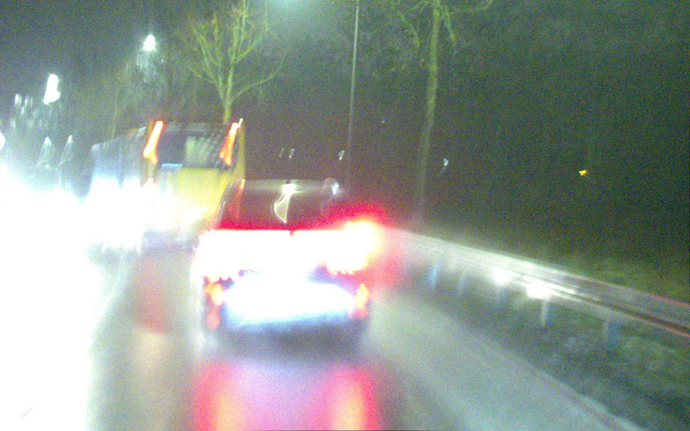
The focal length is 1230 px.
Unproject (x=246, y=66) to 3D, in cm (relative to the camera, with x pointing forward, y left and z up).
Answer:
(4652, 364, 542)

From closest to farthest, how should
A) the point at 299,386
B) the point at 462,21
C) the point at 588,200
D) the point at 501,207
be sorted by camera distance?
the point at 299,386 < the point at 462,21 < the point at 588,200 < the point at 501,207

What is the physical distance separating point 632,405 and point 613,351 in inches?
102

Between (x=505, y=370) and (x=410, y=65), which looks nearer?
(x=505, y=370)

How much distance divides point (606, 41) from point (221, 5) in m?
14.9

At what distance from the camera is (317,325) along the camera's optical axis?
1145 centimetres

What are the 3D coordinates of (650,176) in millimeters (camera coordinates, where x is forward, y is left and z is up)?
(45819, -11461, 1269)

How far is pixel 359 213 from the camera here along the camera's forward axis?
11545 mm

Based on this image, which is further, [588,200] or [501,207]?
[501,207]

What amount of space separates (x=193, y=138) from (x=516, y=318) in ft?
58.1

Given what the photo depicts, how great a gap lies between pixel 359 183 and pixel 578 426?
4.01m

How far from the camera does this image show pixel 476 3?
22.5 meters

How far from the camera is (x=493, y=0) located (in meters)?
22.7

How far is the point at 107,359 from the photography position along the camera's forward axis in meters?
11.4

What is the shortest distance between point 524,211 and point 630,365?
1162 inches

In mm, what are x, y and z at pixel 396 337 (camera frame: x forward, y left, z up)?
(11603, -507, -1183)

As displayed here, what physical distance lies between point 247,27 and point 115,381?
37.2 meters

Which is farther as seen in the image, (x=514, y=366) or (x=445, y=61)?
(x=445, y=61)

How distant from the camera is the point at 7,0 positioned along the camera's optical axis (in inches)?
1250

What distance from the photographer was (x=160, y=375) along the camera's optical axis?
1023cm

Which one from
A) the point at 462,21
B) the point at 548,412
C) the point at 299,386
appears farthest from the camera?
the point at 462,21

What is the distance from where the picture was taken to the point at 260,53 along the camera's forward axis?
4659 cm

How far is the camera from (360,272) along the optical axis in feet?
37.9
